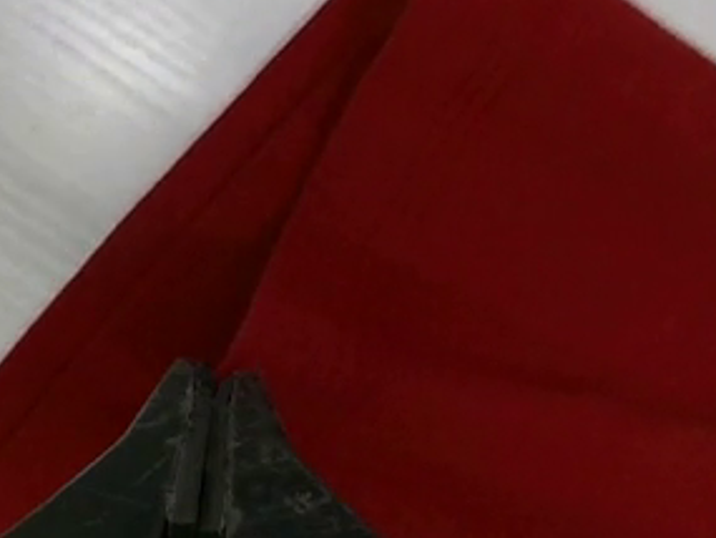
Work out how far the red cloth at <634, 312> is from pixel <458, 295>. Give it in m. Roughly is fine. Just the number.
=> 0.04
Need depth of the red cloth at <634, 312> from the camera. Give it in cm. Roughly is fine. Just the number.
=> 20
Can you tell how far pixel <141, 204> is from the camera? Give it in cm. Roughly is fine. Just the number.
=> 19
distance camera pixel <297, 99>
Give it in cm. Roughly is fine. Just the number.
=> 19
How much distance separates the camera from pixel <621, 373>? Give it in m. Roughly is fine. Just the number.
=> 0.20
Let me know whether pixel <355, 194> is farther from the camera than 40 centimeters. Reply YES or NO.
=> NO.
